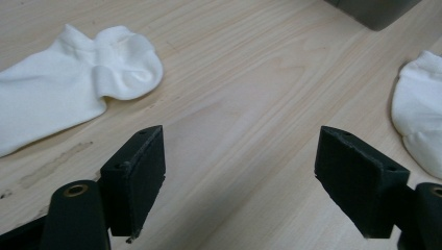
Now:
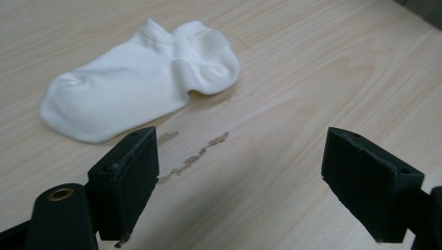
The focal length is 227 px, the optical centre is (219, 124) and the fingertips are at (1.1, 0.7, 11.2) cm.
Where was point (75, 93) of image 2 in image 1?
out of view
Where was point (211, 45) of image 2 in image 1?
[134, 50]
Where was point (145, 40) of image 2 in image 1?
[65, 47]
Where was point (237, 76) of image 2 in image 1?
[159, 80]
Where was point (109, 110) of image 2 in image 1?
[8, 122]
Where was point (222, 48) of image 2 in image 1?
[145, 52]
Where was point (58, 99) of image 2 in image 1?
out of view
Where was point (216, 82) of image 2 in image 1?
[136, 87]
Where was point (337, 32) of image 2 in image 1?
[271, 33]
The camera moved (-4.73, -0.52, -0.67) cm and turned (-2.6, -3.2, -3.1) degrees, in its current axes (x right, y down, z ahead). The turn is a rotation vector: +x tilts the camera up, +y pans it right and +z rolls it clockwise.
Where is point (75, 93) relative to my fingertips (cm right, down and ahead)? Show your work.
Match in image 1: out of view, so can't triangulate
Depth ≈ 14.4 cm
Right of the camera ≈ -9.3 cm
Down from the camera ≈ -2.0 cm
From the fingertips = (right, down, depth) − fingertips = (-9.3, -2.0, 14.4) − (1.1, 0.7, 11.2) = (-10.4, -2.7, 3.2) cm
Would the fingertips close on that exact spot? no
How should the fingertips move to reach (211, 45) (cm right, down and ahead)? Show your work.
Match in image 1: (134, 50)
Lens distortion: small
With the camera's turn undone = (134, 50) rotated by (2.6, 3.2, 3.1) degrees = (151, 36)
Parallax in x = 151 − 211 = -60 px
Pixels from centre = 151 − 219 = -68 px
Depth = (focal length × move right − pixels from centre × move ahead) ÷ parallax = (227 × (-4.73) − (-68) × (-0.67)) ÷ (-60) = (-1073.71 − 45.56) ÷ (-60) = -1119.27 ÷ (-60) = 18.7 cm
Right of the camera = (x − centre x) × depth ÷ focal length = (211 − 219) × 18.7 ÷ 227 = -0.7 cm
Down from the camera = (y − centre y) × depth ÷ focal length = (45 − 124) × 18.7 ÷ 227 = -6.5 cm
From the fingertips = (right, down, depth) − fingertips = (-0.7, -6.5, 18.7) − (1.1, 0.7, 11.2) = (-1.8, -7.2, 7.5) cm
Would the fingertips close on that exact spot? no
